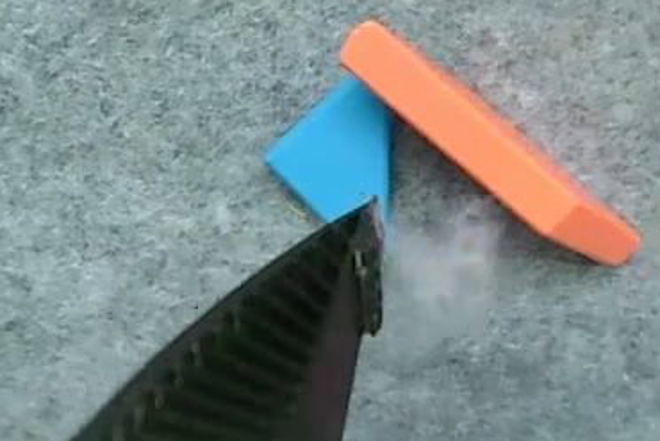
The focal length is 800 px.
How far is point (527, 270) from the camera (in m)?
0.17
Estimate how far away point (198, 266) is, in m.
0.17
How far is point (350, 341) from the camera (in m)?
0.12
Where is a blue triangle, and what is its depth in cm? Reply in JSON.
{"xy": [332, 158], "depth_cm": 15.5}
